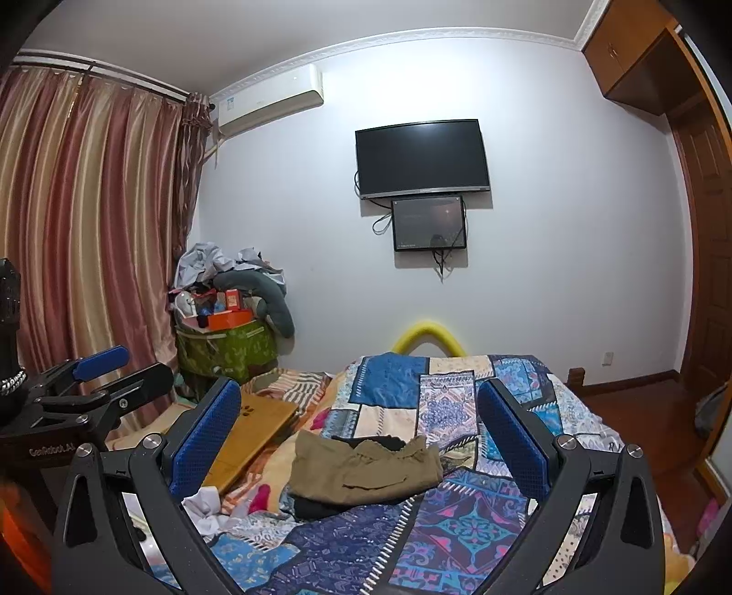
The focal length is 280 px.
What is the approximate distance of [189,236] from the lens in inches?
74.44

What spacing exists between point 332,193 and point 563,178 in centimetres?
143.2

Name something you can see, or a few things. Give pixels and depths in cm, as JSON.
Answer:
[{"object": "pants", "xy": [366, 472], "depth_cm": 47.8}, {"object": "television", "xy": [423, 158], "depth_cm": 137.4}, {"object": "wooden lap desk", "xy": [254, 435], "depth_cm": 71.6}]

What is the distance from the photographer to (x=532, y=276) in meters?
1.387

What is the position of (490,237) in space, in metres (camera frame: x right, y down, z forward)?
(0.734, -0.367, 1.427)

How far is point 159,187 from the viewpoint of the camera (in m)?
1.531

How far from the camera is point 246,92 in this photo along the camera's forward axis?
1536mm

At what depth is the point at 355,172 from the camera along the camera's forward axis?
5.177 ft

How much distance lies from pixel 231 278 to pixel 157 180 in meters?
0.972

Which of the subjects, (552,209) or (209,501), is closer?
(209,501)

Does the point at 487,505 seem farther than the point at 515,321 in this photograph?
No

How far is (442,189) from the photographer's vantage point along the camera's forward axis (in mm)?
1380

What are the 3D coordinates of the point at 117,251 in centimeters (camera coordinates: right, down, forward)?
(-144.0, -31.2, 121.1)

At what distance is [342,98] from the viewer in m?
1.503

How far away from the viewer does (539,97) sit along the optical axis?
1.135 meters

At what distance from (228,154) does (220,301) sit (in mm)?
1172

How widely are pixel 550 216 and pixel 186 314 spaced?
91.95 inches

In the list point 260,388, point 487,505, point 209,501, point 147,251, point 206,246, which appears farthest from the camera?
point 206,246
